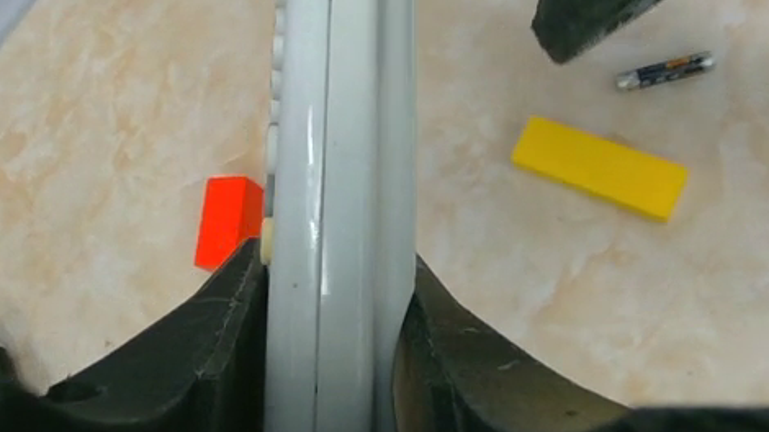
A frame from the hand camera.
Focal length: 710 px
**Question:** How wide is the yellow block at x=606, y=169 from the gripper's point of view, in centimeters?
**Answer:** 2.5 cm

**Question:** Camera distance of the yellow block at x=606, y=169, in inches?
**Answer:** 12.8 in

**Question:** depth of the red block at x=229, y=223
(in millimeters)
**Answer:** 381 mm

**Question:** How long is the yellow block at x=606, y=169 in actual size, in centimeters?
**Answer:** 7.5 cm

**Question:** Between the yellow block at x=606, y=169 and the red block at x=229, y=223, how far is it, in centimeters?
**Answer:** 19.1 cm

